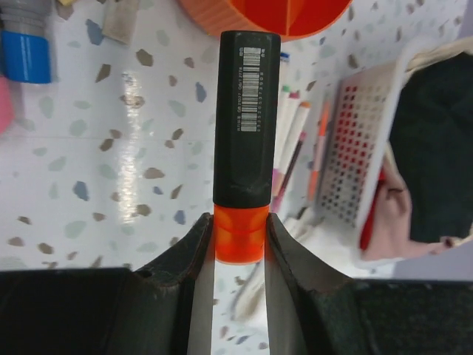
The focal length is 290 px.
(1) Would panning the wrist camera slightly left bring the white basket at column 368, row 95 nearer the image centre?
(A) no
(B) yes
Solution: (A) no
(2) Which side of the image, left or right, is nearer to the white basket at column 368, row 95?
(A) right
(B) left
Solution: (A) right
